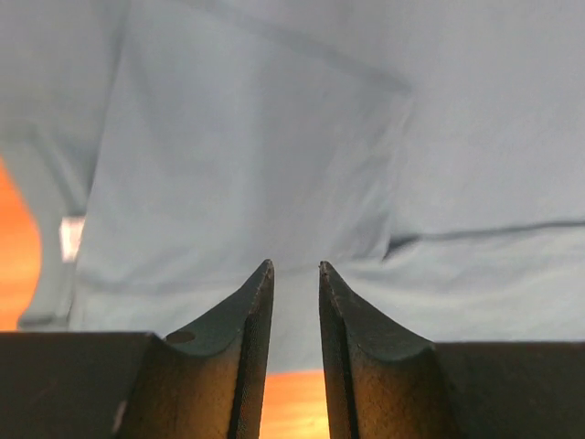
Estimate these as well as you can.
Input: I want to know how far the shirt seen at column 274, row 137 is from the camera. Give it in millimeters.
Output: about 245 mm
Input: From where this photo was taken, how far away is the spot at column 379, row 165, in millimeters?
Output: about 261 mm
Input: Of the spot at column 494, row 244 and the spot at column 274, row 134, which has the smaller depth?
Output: the spot at column 274, row 134
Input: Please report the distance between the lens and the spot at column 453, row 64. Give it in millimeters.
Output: about 245 mm
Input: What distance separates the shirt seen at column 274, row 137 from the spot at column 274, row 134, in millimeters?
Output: about 2 mm
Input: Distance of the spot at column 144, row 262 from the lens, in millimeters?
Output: about 263 mm
